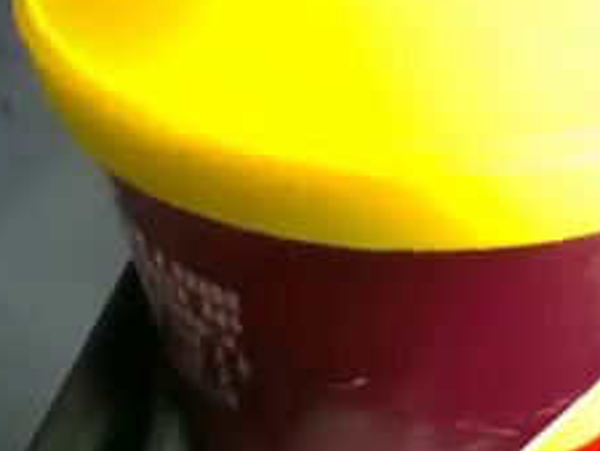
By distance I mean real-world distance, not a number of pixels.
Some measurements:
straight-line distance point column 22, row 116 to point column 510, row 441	11.9 in
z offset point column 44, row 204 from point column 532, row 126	11.8 in
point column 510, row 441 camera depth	2.9 in
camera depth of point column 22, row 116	13.4 in
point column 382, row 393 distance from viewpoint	2.7 in
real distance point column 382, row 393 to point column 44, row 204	12.1 in
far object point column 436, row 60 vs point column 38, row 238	point column 38, row 238
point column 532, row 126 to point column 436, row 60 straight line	0.3 in
